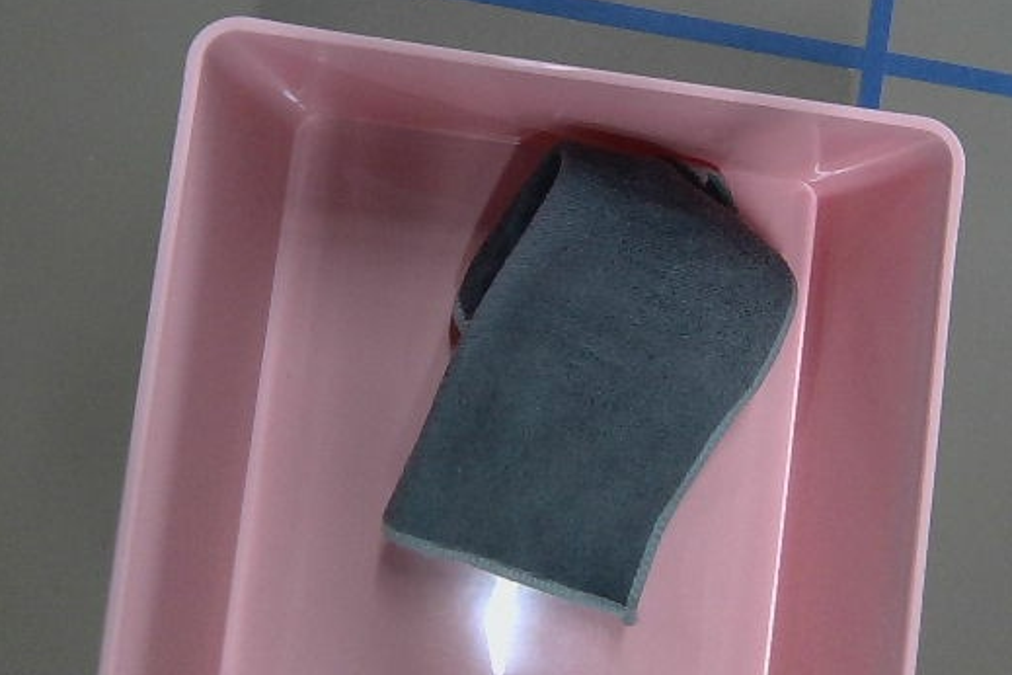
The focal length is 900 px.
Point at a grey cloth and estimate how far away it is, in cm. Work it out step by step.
Position in the image: (624, 311)
Endpoints: (530, 583), (674, 163)
Span in pixels = √((674 − 530)² + (583 − 163)²) = 444 px
True span ≈ 17.3 cm
Distance from the camera = focal length × true span / span in pixels = 900 × 17.3 / 444 = 35.1 cm
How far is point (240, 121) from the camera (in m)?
0.308
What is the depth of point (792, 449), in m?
0.387
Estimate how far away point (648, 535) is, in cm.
35.4
